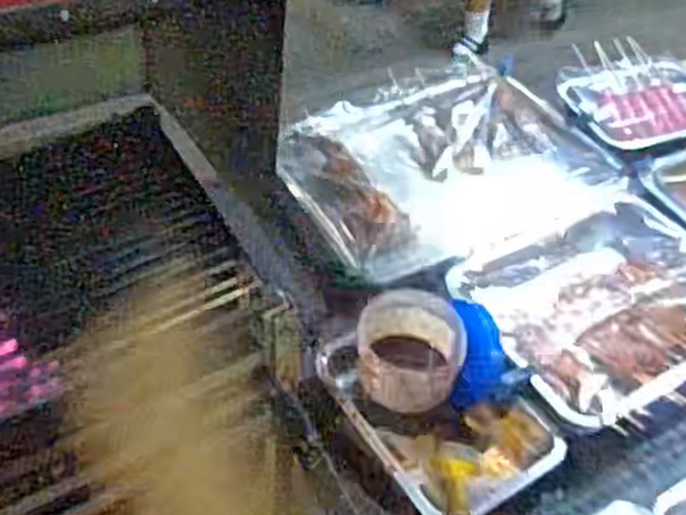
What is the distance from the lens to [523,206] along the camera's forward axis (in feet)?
4.01

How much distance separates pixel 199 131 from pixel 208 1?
16.7cm

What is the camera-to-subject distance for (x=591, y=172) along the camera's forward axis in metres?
1.27

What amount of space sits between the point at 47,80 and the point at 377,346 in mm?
491

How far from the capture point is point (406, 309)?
95.2 cm

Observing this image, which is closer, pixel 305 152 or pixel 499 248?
pixel 499 248

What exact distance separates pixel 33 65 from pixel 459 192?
642 millimetres

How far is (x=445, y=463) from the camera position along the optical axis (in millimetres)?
939

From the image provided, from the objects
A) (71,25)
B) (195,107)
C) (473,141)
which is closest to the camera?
(71,25)

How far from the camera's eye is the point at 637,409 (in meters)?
0.95

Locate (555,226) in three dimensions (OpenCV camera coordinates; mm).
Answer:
(295, -44, 1162)

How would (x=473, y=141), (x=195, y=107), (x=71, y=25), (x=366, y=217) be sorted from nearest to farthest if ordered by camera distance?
(x=71, y=25) < (x=195, y=107) < (x=366, y=217) < (x=473, y=141)

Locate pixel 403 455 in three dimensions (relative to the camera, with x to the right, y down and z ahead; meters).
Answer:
(0.066, 0.216, 0.943)

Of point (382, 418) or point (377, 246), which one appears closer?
point (382, 418)

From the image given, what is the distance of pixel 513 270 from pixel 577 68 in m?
0.54

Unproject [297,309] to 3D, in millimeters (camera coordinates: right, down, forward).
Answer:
(-59, 66, 1078)

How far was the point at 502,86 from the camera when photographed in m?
1.41

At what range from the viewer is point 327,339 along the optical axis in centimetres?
106.5

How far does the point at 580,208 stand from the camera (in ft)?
3.96

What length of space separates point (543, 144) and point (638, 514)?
0.62 metres

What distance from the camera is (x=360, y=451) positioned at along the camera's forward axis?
3.037 feet

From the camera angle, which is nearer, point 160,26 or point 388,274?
point 160,26

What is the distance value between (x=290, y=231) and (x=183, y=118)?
0.21 meters
